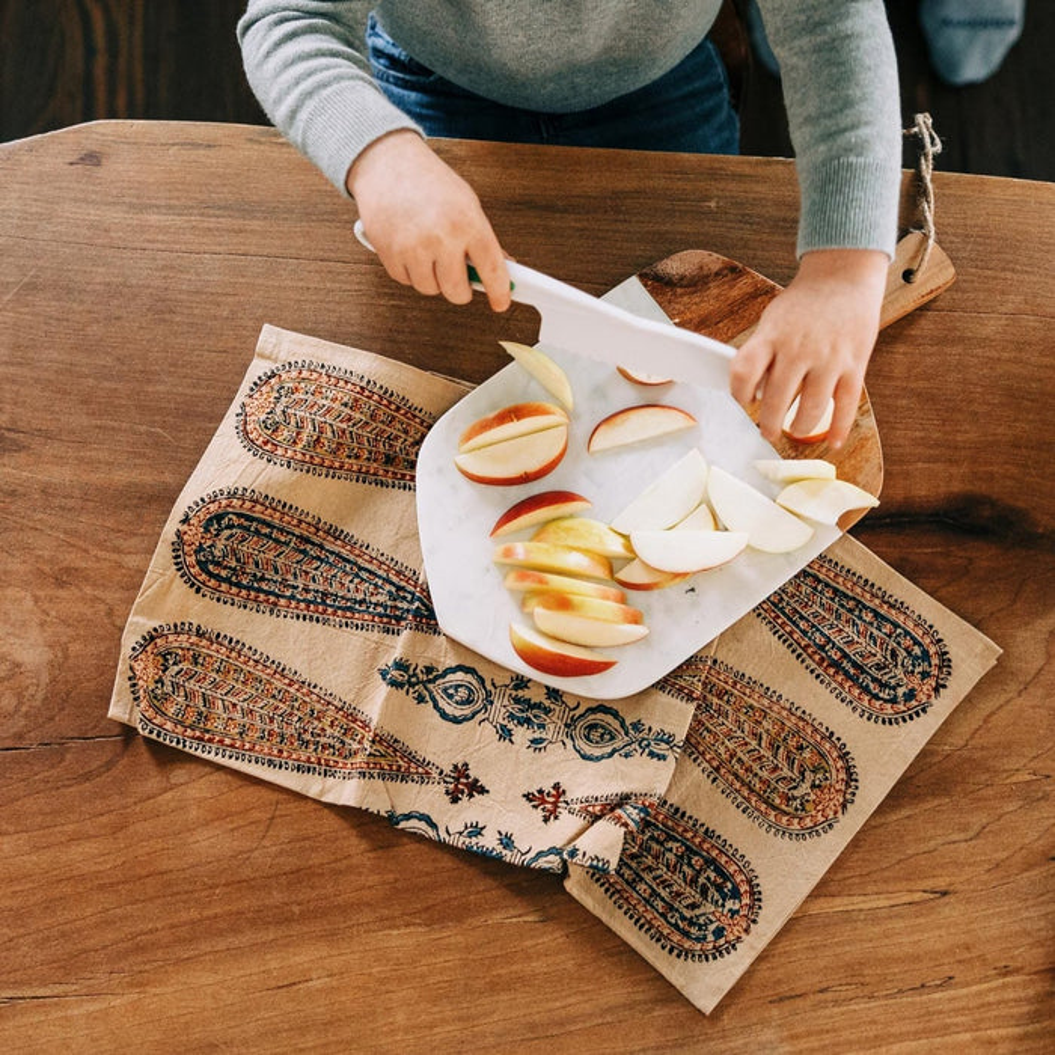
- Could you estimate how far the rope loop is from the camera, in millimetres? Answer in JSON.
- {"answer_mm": 912}
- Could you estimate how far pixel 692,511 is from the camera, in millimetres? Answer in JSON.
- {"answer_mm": 898}
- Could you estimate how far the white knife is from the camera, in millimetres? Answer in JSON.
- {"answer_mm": 833}
